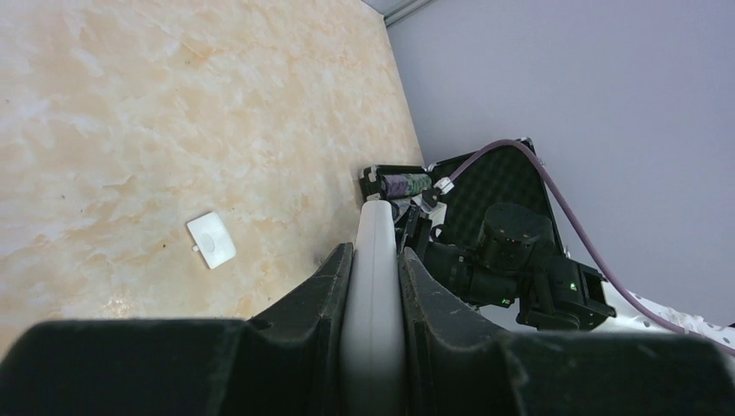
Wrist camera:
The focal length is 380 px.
> Depth to point (197, 222), please. (in cm)
35.0 centimetres
> Depth to point (692, 58), please. (in cm)
65.7 centimetres
> Depth to point (211, 192), please. (in cm)
37.5 centimetres
